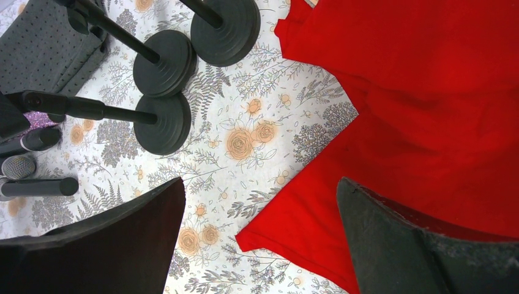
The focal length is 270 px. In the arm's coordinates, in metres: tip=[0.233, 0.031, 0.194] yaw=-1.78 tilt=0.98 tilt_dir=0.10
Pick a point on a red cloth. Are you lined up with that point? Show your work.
Red cloth: pixel (420, 57)
Going straight down, the gripper lands at: (325, 170)
Gap right in the image ~ 0.094 m
Gap up in the image ~ 0.093 m
Image right, in the arm's axes = (cos(yaw), sin(yaw)) = (cos(-1.78), sin(-1.78)) = (-0.208, -0.978)
Image up, in the arm's axes = (-sin(yaw), cos(yaw)) = (0.978, -0.208)
Move = gap right * image right + gap up * image up = 0.094 * (-0.208, -0.978) + 0.093 * (0.978, -0.208) = (0.071, -0.111) m
New position = tip + move = (0.233, 0.031) + (0.071, -0.111) = (0.304, -0.080) m
Length of the move = sqrt(0.071**2 + (-0.111)**2) = 0.132 m
Lined up (within 0.02 m)? 0.132 >= 0.02, so no
